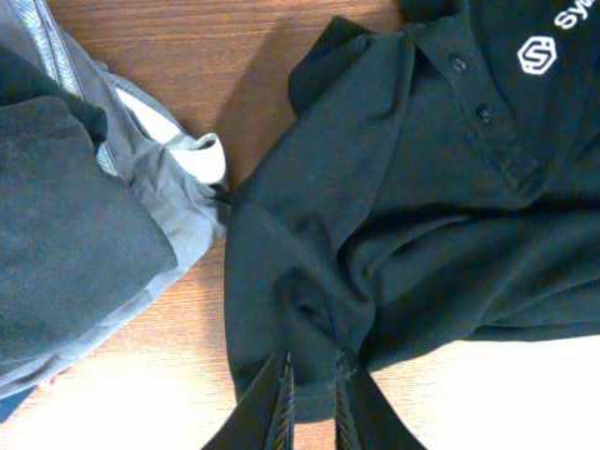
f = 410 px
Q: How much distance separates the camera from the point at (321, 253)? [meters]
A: Roughly 0.263 m
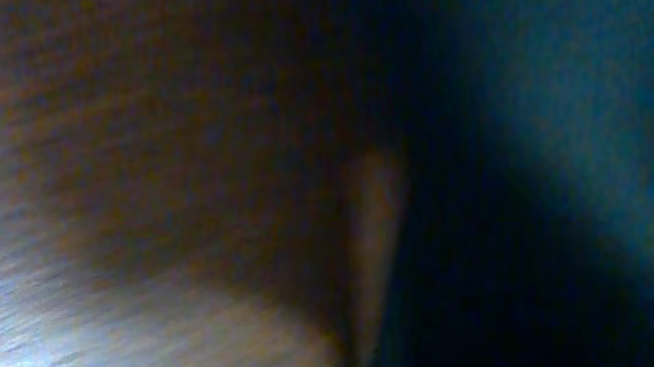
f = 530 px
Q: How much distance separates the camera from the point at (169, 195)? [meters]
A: Roughly 0.081 m
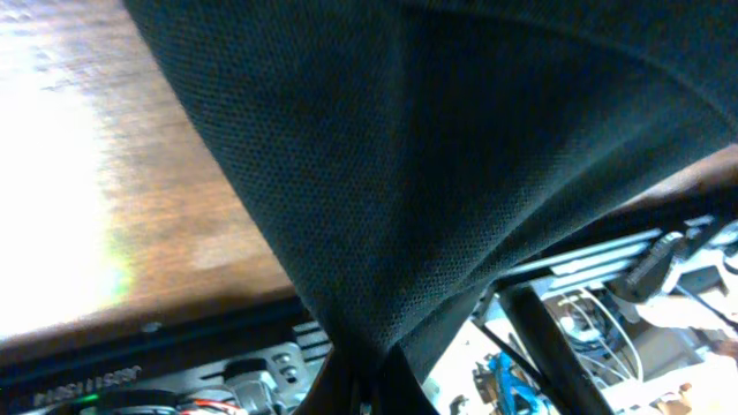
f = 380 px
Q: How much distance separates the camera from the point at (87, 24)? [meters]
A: Roughly 0.094 m
